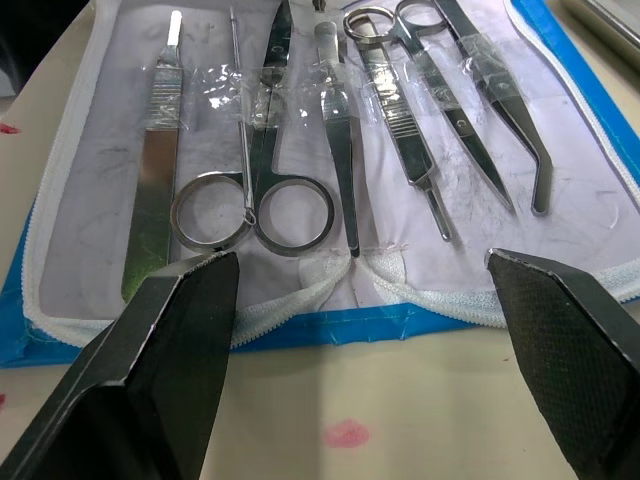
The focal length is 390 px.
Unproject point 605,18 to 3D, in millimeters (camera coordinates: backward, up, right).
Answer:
(-169, 94, 124)

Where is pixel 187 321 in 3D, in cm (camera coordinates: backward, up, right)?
(-6.8, -1.5, -2.3)

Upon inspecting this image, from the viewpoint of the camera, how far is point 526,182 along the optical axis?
0.373ft

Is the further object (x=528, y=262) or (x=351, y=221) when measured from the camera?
(x=351, y=221)

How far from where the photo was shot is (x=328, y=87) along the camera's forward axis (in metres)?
0.135

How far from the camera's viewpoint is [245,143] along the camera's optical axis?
12.4 cm

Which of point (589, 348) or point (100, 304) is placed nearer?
point (589, 348)

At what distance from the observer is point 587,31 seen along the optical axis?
17.3cm

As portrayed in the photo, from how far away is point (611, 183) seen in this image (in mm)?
115

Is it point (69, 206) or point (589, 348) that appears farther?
point (69, 206)

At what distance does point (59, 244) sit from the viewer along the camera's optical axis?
0.103 meters

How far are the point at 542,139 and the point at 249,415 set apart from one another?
0.117 metres

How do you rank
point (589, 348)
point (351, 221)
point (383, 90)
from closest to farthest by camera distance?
point (589, 348) < point (351, 221) < point (383, 90)

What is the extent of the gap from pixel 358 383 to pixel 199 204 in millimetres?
65

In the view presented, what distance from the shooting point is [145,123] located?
129mm

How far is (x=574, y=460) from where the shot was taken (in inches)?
2.69

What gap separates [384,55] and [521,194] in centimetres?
7.4

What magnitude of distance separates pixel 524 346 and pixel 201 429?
0.225ft

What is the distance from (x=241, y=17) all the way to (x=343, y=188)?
4.08 inches

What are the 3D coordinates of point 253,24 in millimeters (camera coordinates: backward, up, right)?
(-163, 88, -28)

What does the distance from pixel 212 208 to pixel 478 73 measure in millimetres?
105

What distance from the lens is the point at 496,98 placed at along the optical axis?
133mm

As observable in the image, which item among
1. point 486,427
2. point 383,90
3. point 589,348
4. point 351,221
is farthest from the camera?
point 383,90
